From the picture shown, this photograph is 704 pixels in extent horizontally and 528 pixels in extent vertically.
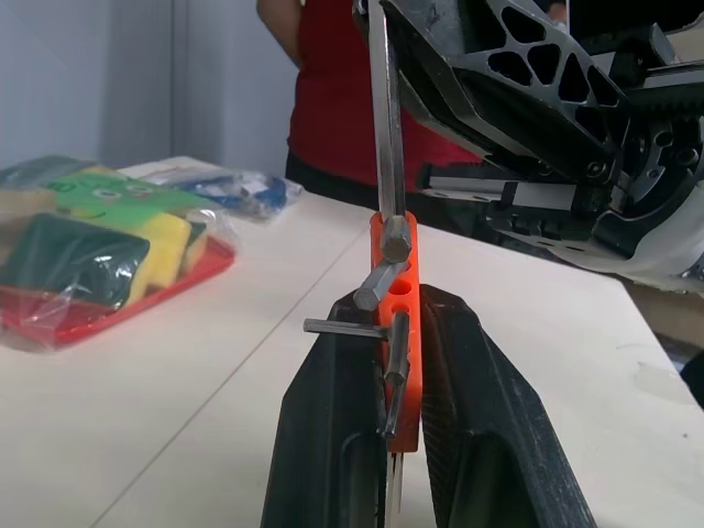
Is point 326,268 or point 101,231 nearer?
point 101,231

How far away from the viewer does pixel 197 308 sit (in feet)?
1.226

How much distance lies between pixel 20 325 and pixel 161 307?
0.324 feet

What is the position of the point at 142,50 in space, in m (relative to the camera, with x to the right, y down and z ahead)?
(-0.419, -0.438, 0.861)

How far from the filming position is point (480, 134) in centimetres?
10.0

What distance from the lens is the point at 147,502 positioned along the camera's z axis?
0.217 metres

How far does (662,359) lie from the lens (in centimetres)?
46.2

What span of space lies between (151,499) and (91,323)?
0.473ft

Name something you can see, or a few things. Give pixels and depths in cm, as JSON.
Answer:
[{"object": "loose hex key", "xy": [382, 122], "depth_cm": 8.0}, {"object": "hex key holder", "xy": [398, 287], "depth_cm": 8.1}]

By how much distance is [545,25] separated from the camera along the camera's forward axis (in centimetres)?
8.3

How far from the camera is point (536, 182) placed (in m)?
0.112

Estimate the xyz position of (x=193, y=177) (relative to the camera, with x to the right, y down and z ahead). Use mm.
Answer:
(-231, -132, 631)

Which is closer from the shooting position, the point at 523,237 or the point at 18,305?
the point at 523,237

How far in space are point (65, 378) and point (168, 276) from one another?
0.373ft

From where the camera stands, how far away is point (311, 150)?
0.812 meters

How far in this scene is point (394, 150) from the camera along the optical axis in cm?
8.1

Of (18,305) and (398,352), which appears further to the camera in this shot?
(18,305)

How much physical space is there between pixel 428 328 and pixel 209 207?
39.5 centimetres
